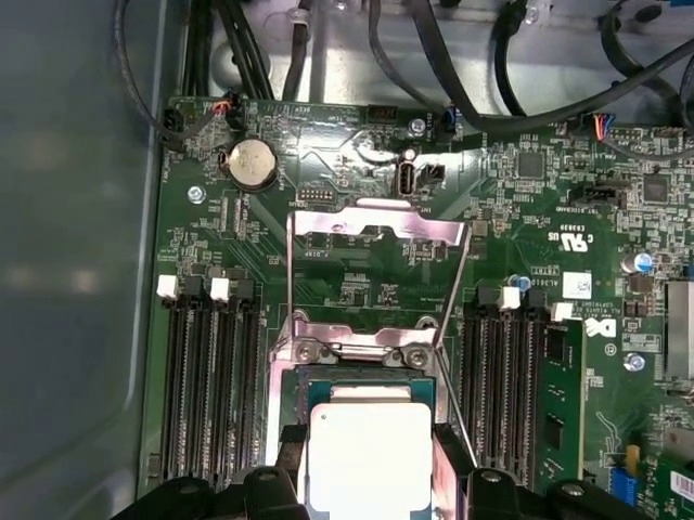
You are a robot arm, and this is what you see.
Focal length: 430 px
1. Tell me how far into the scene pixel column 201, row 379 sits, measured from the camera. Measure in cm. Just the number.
18
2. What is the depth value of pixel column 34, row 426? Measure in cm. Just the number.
12
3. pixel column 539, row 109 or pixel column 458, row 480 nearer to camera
pixel column 458, row 480
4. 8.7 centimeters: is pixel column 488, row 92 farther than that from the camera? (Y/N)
Y
